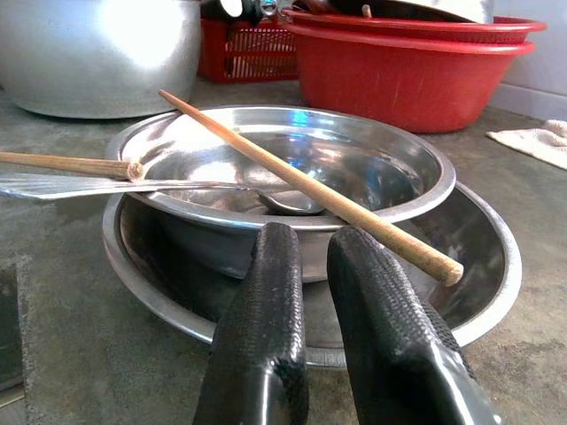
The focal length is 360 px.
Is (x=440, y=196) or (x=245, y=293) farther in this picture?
(x=440, y=196)

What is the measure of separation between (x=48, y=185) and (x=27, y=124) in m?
0.285

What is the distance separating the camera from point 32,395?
11.5 cm

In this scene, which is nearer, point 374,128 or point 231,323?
point 231,323

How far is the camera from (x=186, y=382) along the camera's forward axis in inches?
4.79

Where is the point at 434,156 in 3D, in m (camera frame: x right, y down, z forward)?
(0.074, -0.026, 0.176)

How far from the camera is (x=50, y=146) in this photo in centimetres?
28.6

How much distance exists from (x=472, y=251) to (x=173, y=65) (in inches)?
12.16

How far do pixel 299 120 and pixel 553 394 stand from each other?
17.7 centimetres

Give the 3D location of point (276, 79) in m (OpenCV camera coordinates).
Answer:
(-0.011, -0.206, 0.572)

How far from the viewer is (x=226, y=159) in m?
0.214

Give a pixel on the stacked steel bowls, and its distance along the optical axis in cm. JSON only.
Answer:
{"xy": [274, 227], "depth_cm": 9.7}

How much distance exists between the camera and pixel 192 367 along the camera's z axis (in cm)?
12.7

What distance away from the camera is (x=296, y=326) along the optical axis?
5.9 cm

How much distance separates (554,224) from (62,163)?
28.6 centimetres

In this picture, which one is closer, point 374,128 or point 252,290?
point 252,290

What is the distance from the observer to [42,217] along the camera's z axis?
0.200 metres

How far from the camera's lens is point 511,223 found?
0.235 metres
